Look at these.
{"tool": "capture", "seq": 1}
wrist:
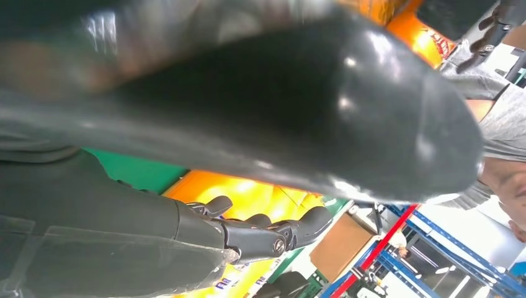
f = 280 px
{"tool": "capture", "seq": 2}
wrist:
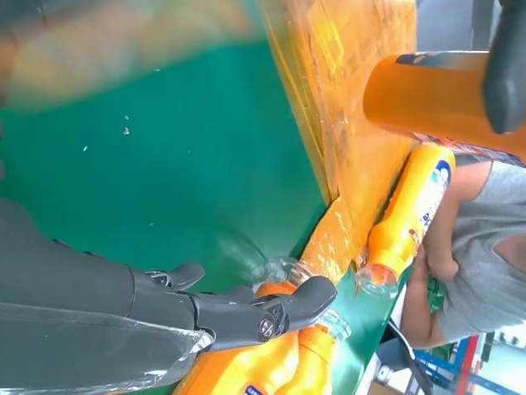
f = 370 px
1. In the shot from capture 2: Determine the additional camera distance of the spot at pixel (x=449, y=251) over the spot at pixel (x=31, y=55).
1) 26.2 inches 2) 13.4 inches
1)
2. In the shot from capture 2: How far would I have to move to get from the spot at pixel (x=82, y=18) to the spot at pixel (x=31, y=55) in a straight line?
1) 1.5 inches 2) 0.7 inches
1)
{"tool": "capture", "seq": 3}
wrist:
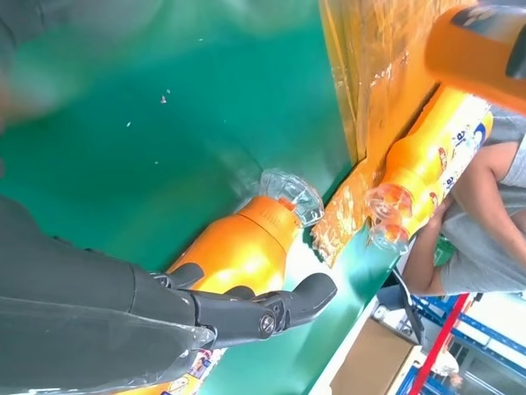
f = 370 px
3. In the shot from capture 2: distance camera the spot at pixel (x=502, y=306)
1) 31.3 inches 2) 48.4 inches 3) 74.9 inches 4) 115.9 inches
1)
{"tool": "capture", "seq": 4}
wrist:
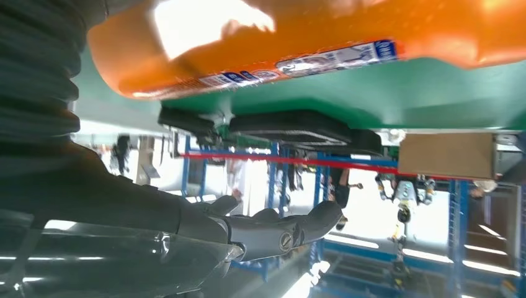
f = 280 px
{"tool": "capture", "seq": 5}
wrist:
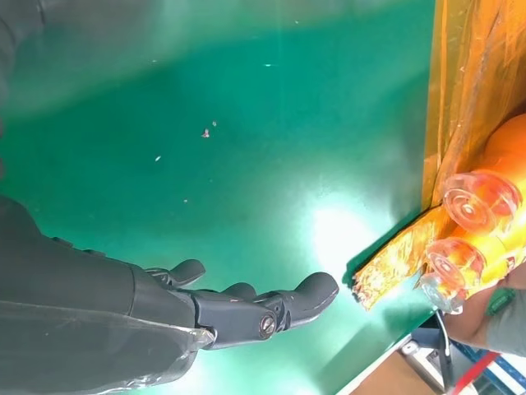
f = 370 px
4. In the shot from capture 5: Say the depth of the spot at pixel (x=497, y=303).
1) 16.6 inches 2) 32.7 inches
2)
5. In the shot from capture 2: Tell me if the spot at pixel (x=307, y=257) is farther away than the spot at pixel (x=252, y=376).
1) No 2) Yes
2)
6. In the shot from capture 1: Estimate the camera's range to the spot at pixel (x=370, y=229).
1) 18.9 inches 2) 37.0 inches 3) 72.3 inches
2)
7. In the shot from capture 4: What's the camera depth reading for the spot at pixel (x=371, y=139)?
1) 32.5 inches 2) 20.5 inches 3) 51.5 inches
1)
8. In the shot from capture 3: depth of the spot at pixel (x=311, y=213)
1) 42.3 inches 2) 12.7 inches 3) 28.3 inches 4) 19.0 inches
2)
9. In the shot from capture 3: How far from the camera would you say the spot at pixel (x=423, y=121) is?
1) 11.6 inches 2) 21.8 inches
2)
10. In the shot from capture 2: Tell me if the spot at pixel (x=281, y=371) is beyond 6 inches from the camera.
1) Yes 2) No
1)
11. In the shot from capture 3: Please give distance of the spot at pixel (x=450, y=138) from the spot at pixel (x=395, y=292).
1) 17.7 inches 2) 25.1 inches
1)
